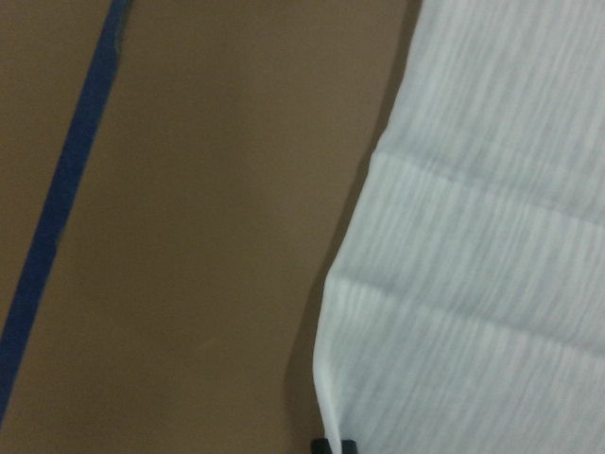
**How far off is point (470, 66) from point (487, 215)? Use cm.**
4.9

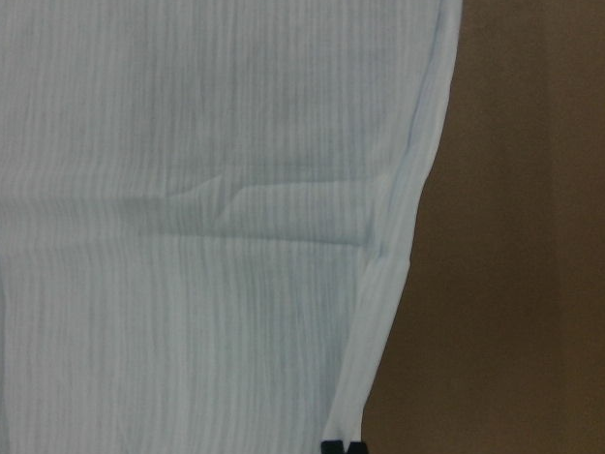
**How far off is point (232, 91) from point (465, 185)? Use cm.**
12.8

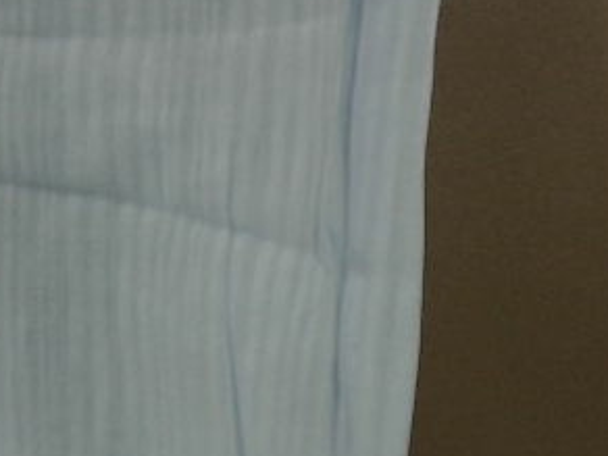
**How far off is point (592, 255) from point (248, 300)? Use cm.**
7.1

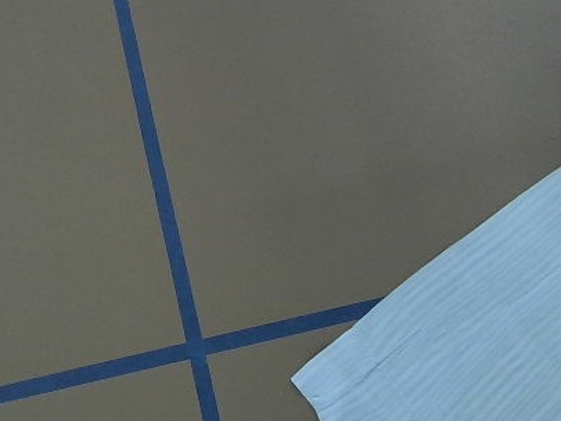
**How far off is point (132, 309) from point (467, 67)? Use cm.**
27.3

